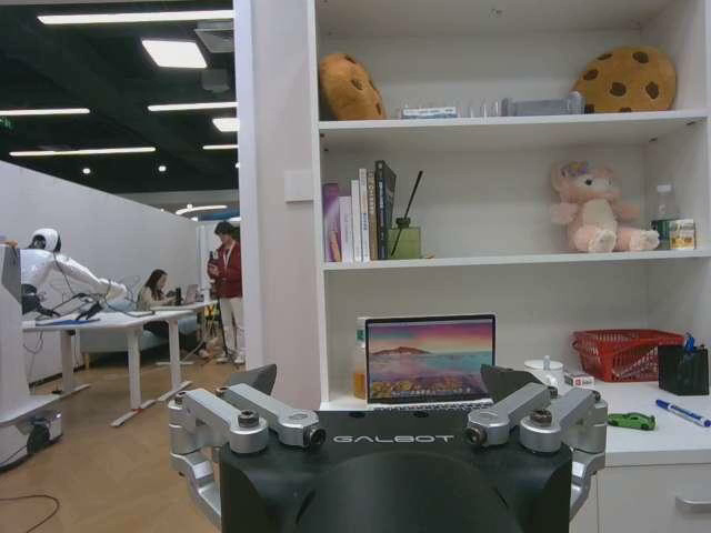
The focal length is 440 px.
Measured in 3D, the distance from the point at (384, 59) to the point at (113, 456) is 2.64 m.
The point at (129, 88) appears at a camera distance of 6.10 m.
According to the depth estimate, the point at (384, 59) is 1.30 m from the camera.
